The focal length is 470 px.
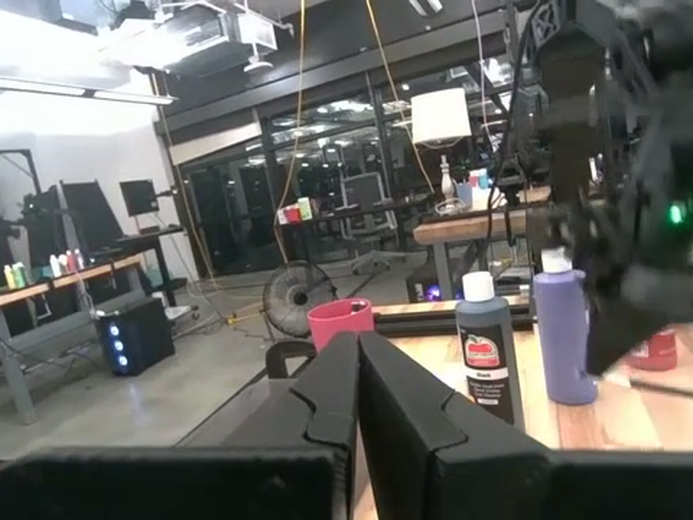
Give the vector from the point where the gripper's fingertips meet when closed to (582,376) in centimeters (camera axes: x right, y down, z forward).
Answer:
(23.8, 9.9, 38.1)

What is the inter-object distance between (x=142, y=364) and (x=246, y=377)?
0.947 m

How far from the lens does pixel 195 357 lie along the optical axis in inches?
138.39

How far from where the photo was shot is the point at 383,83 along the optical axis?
4.646 meters

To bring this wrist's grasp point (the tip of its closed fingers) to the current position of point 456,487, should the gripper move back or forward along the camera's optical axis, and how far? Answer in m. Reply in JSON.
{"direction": "back", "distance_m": 0.057}

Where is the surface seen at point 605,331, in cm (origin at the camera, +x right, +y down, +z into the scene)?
(19.8, 5.5, 36.8)

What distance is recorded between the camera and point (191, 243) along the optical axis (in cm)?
527.3

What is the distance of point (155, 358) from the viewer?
3.441 metres

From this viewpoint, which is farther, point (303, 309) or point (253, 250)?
point (253, 250)

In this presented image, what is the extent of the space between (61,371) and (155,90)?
317.2 centimetres

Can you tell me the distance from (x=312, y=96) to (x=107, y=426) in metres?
3.632

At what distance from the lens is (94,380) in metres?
3.426

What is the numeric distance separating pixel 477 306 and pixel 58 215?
357.9cm

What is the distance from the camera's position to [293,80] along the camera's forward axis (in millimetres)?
4870

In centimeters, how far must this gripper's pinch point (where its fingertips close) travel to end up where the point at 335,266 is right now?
457.2

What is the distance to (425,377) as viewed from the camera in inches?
3.18

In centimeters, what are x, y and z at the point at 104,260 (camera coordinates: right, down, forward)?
(-176.6, 0.5, 330.5)

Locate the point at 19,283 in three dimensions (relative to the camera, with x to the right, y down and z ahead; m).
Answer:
(-2.257, 0.164, 3.077)

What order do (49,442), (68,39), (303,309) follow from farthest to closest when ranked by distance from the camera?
(68,39) → (303,309) → (49,442)

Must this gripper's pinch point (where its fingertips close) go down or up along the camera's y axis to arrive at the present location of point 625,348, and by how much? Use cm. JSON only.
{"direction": "down", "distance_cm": 4.8}

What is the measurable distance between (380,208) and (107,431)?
96.81 inches

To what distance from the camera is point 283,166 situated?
5.060 meters

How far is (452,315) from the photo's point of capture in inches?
31.65

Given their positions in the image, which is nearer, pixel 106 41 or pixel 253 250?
pixel 106 41

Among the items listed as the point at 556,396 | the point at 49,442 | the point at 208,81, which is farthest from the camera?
the point at 208,81

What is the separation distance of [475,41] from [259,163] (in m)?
2.471

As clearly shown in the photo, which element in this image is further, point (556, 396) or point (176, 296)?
point (176, 296)
